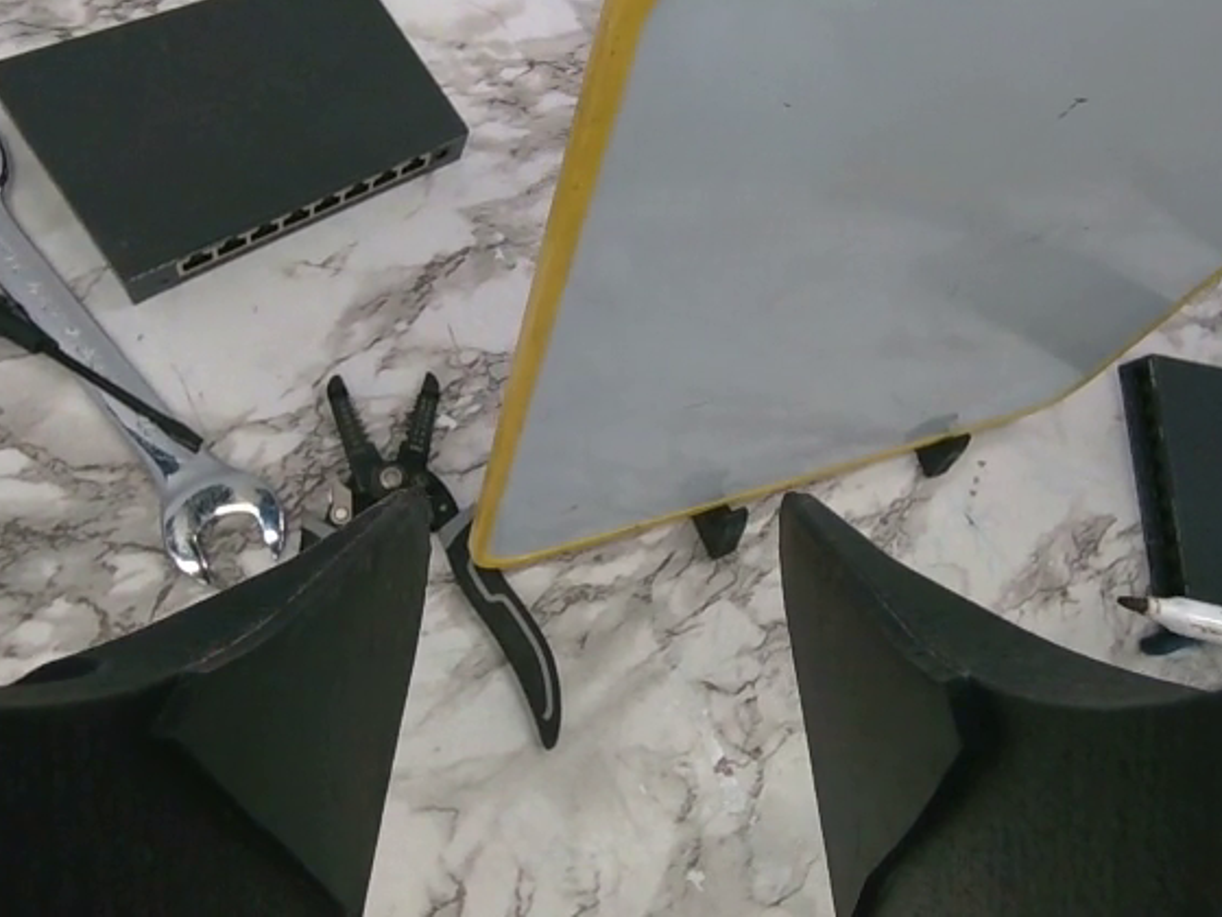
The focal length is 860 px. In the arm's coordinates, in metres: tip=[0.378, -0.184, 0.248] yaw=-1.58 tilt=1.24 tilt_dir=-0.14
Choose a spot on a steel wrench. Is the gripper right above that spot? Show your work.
Steel wrench: pixel (201, 490)
Where the gripper would land: (427, 625)
Offset right in the picture ≈ -0.090 m
Offset up in the picture ≈ 0.046 m
Picture right, in the arm's axes = (cos(yaw), sin(yaw)) = (cos(-1.58), sin(-1.58)) = (-0.009, -1.000)
Picture up, in the arm's axes = (-sin(yaw), cos(yaw)) = (1.000, -0.009)
Move = offset right × picture right + offset up × picture up = -0.090 × (-0.009, -1.000) + 0.046 × (1.000, -0.009) = (0.047, 0.090) m
New position = tip + move = (0.378, -0.184) + (0.047, 0.090) = (0.425, -0.094) m
Length of the move = √(0.047² + 0.090²) = 0.102 m
Lined up (within 0.02 m)? 0.102 ≥ 0.02, so no
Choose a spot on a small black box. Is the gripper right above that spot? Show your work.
Small black box: pixel (201, 129)
Where the gripper would land: (427, 625)
Offset right in the picture ≈ -0.112 m
Offset up in the picture ≈ 0.191 m
Picture right, in the arm's axes = (cos(yaw), sin(yaw)) = (cos(-1.58), sin(-1.58)) = (-0.009, -1.000)
Picture up, in the arm's axes = (-sin(yaw), cos(yaw)) = (1.000, -0.009)
Move = offset right × picture right + offset up × picture up = -0.112 × (-0.009, -1.000) + 0.191 × (1.000, -0.009) = (0.192, 0.110) m
New position = tip + move = (0.378, -0.184) + (0.192, 0.110) = (0.570, -0.074) m
Length of the move = √(0.192² + 0.110²) = 0.221 m
Lined up (within 0.02 m)? 0.221 ≥ 0.02, so no
